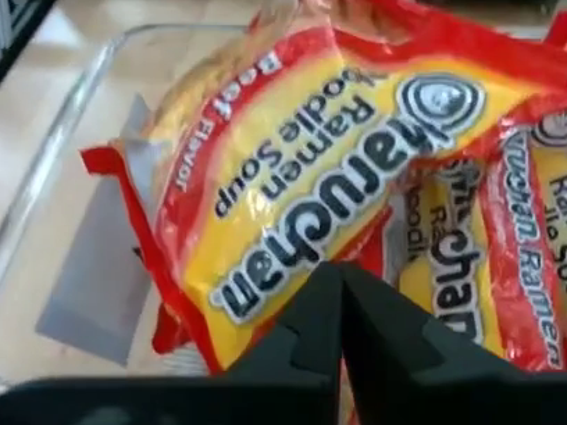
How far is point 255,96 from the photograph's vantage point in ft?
0.444

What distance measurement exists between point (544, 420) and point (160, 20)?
15.16 inches

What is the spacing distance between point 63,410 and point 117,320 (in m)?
0.225

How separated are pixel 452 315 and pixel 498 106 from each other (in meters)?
0.062

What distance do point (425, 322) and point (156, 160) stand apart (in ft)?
0.340

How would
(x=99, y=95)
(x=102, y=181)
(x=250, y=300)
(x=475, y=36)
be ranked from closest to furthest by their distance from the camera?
(x=250, y=300) → (x=475, y=36) → (x=102, y=181) → (x=99, y=95)

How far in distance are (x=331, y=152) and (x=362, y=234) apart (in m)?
0.024

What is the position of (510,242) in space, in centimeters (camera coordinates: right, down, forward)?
(7.1, 0.9, 13.9)

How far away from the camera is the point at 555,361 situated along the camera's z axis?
12.1cm

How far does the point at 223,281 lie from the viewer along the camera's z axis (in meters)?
0.123

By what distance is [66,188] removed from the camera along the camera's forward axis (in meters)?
0.291

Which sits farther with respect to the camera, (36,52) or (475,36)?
(36,52)

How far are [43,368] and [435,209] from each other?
8.33 inches

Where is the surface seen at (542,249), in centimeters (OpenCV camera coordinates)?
(8.3, 1.2, 14.1)

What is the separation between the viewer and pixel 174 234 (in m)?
0.133

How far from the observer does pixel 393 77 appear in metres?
0.131

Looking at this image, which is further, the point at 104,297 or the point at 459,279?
the point at 104,297

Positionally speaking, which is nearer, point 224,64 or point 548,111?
point 548,111

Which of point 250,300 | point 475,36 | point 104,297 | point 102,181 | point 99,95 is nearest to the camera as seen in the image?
point 250,300

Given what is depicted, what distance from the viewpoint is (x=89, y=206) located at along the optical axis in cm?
28.1

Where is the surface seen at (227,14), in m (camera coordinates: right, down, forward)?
(-0.044, -0.155, 0.352)

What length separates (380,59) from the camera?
13.6cm

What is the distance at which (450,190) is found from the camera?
0.525 ft
